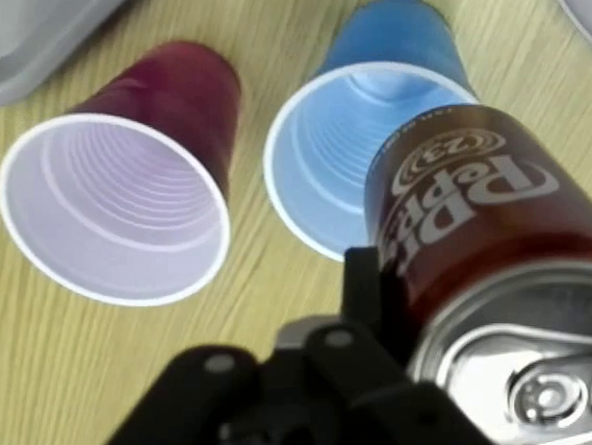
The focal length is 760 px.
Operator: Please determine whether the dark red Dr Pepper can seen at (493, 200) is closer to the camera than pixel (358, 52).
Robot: Yep.
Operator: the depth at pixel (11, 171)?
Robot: 31 cm.
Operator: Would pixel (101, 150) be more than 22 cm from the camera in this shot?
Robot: Yep.
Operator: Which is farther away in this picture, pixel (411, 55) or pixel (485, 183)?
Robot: Pixel (411, 55).
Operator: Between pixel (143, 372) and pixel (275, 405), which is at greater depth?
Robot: Pixel (143, 372).
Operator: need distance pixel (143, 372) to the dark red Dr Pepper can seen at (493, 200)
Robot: 43 cm.
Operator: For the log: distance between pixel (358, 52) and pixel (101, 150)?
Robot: 15 cm.
